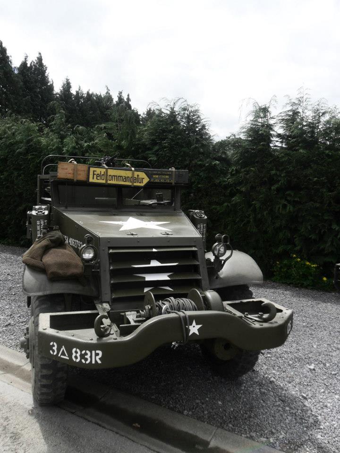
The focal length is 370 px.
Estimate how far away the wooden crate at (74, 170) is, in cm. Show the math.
Endpoints: (57, 170), (88, 173)
Physical size ≈ 34.3 cm
Apparent size = √((88 - 57)² + (173 - 170)²) = 31 px
Depth = focal length · physical size / apparent size = 370 · 34.3 / 31 = 409.4 cm
